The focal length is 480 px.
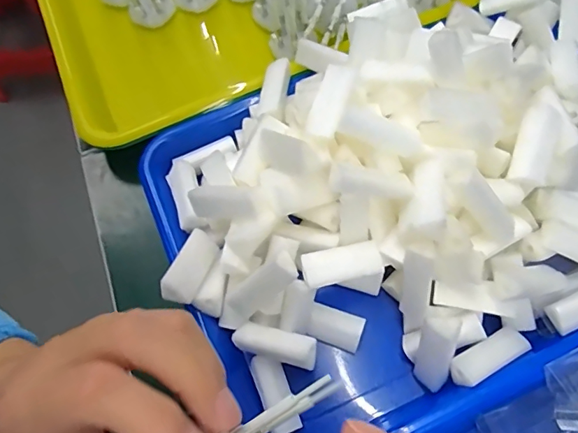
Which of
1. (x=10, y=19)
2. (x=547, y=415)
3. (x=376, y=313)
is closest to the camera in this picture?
(x=547, y=415)

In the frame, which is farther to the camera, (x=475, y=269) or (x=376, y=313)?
(x=376, y=313)

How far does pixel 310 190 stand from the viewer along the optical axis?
292mm

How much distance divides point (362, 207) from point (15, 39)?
1.289 m

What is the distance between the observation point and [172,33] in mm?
427

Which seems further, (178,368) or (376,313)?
(376,313)

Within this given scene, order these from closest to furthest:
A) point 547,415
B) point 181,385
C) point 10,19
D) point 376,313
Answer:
1. point 181,385
2. point 547,415
3. point 376,313
4. point 10,19

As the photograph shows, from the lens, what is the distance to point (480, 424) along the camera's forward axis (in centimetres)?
26.7

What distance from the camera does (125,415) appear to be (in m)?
0.161

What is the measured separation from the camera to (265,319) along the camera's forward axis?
0.946 feet

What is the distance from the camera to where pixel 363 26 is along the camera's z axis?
0.304 metres

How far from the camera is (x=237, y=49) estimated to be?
456 millimetres

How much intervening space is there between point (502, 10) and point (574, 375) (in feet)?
0.860

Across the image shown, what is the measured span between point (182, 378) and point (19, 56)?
1.227 metres

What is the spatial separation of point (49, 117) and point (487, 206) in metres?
1.269

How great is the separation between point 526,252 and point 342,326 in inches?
4.74

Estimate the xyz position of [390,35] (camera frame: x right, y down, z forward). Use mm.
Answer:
(66, -117, 306)

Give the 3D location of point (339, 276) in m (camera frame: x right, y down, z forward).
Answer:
(0.029, 0.035, 0.275)

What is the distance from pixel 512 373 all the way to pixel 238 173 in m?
0.199

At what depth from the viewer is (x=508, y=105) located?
0.899 feet

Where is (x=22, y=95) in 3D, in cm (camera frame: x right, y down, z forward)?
(-66.7, -30.4, 123.1)

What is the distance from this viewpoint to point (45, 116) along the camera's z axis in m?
1.272

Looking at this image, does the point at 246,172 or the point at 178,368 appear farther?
the point at 246,172
